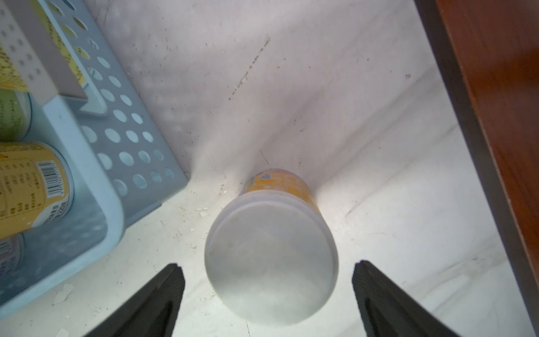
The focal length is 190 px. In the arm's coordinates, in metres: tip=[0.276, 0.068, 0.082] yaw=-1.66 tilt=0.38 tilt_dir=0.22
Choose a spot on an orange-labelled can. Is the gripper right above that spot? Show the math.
Orange-labelled can: pixel (271, 262)
Going straight down, the gripper lands at: (267, 272)
Offset right in the picture ≈ 0.001 m
Offset up in the picture ≈ 0.007 m
Picture right, in the arm's axes = (cos(yaw), sin(yaw)) = (cos(-1.66), sin(-1.66)) = (-0.089, -0.996)
Picture up, in the arm's axes = (-sin(yaw), cos(yaw)) = (0.996, -0.089)
Move = offset right × picture right + offset up × picture up = 0.001 × (-0.089, -0.996) + 0.007 × (0.996, -0.089) = (0.007, -0.002) m
Goal = tip + move = (0.276, 0.068) + (0.007, -0.002) = (0.283, 0.066) m
Distance to move = √(0.007² + (-0.002)²) = 0.007 m
Lined up (within 0.02 m)? 0.007 < 0.02, so yes
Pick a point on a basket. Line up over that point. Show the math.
Basket: pixel (96, 180)
Going straight down, the gripper lands at: (267, 272)
Offset right in the picture ≈ -0.075 m
Offset up in the picture ≈ 0.043 m
Picture right, in the arm's axes = (cos(yaw), sin(yaw)) = (cos(-1.66), sin(-1.66)) = (-0.089, -0.996)
Picture up, in the arm's axes = (-sin(yaw), cos(yaw)) = (0.996, -0.089)
Move = offset right × picture right + offset up × picture up = -0.075 × (-0.089, -0.996) + 0.043 × (0.996, -0.089) = (0.050, 0.071) m
Goal = tip + move = (0.276, 0.068) + (0.050, 0.071) = (0.326, 0.139) m
Distance to move = √(0.050² + 0.071²) = 0.087 m
Lined up to begin with (within 0.02 m)? 0.087 ≥ 0.02, so no
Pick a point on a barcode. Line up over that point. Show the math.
Barcode: pixel (50, 178)
Going straight down, the gripper lands at: (267, 272)
Offset right in the picture ≈ -0.197 m
Offset up in the picture ≈ 0.030 m
Picture right, in the arm's axes = (cos(yaw), sin(yaw)) = (cos(-1.66), sin(-1.66)) = (-0.089, -0.996)
Picture up, in the arm's axes = (-sin(yaw), cos(yaw)) = (0.996, -0.089)
Move = offset right × picture right + offset up × picture up = -0.197 × (-0.089, -0.996) + 0.030 × (0.996, -0.089) = (0.047, 0.194) m
Goal = tip + move = (0.276, 0.068) + (0.047, 0.194) = (0.323, 0.262) m
Distance to move = √(0.047² + 0.194²) = 0.200 m
Lined up to begin with (within 0.02 m)? 0.200 ≥ 0.02, so no
